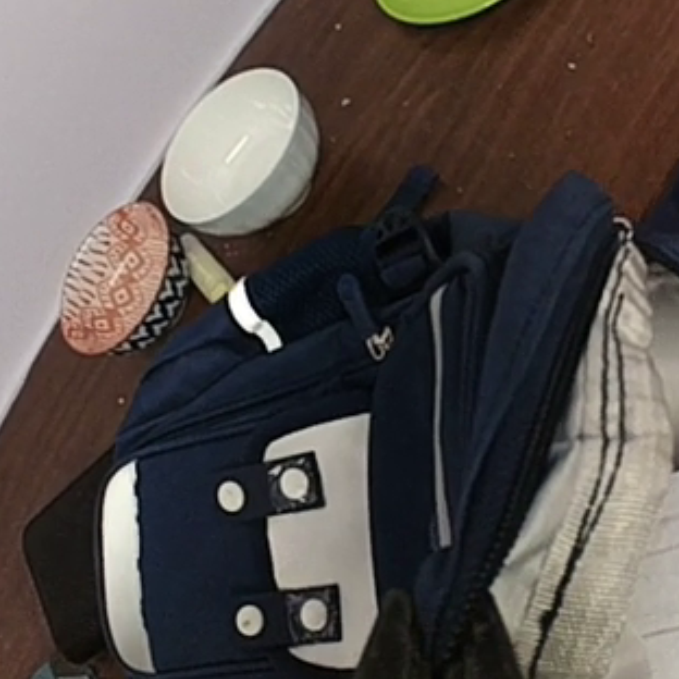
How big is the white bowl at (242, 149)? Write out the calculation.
Real span ≈ 11.8 cm
Edge pixels: (205, 234), (285, 75)
Span in pixels = √((285 - 205)² + (234 - 75)²) = 178 px
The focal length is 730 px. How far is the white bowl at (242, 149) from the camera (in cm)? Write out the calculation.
Distance from the camera = focal length × real span / span in pixels = 730 × 11.8 / 178 = 48.4 cm
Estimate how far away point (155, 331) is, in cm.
47.3
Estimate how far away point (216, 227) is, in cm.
46.0
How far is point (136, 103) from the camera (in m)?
0.606
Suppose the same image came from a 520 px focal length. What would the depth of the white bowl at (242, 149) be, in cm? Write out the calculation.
Distance from the camera = focal length × real span / span in pixels = 520 × 11.8 / 178 = 34.5 cm
